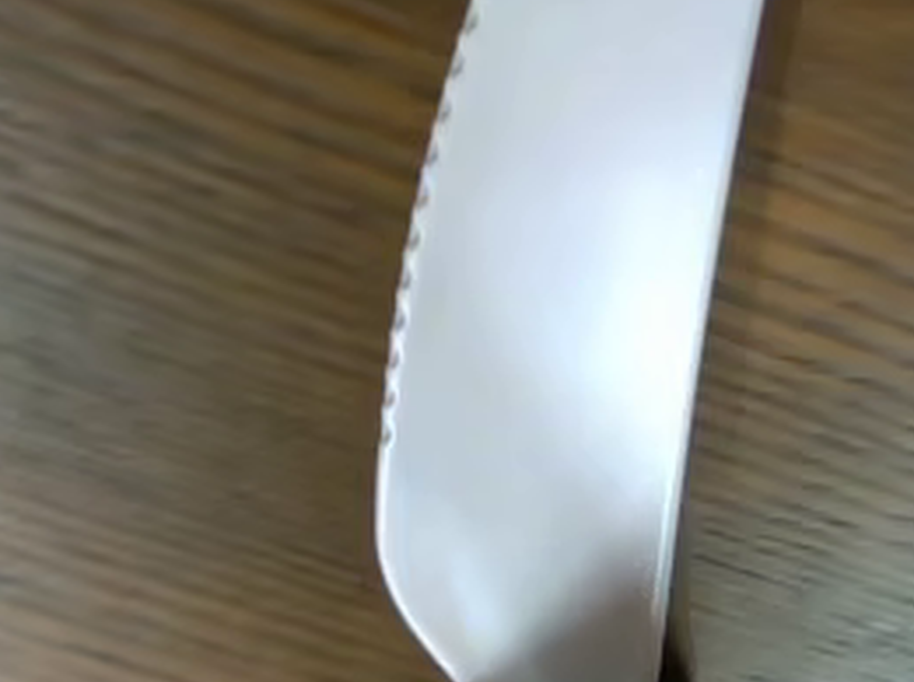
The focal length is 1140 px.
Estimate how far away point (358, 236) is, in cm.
8.1
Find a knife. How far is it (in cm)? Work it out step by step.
Position in the image: (551, 313)
Edge pixels: (398, 310), (699, 354)
Apparent size = √((699 − 398)² + (354 − 310)²) = 304 px
True size ≈ 2.2 cm
Distance = focal length × true size ÷ apparent size = 1140 × 2.2 ÷ 304 = 8.2 cm
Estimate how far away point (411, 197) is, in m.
0.079
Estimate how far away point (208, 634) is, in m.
0.094
